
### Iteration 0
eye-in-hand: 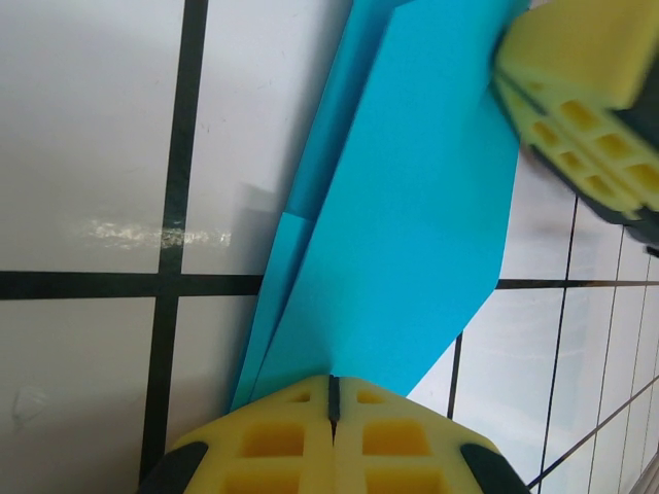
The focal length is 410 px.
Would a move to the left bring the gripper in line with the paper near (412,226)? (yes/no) No.

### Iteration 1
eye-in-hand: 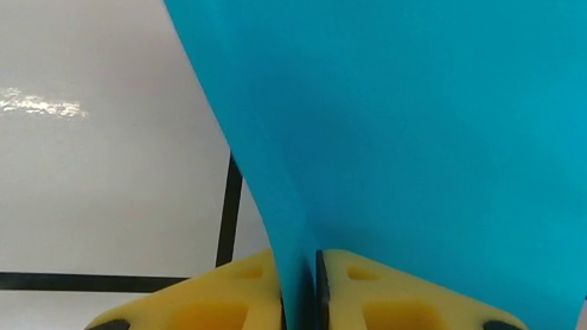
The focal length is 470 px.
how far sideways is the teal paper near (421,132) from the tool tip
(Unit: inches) 1.3 inches to the right.

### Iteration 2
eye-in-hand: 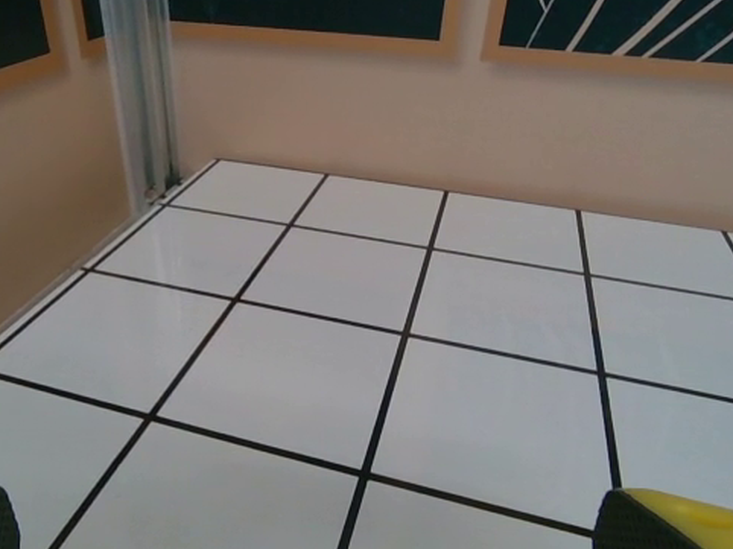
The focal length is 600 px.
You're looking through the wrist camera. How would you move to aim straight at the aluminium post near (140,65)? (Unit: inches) 5.0 inches to the left / 1.0 inches up.
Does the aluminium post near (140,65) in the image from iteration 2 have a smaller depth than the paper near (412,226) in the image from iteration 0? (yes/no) No.
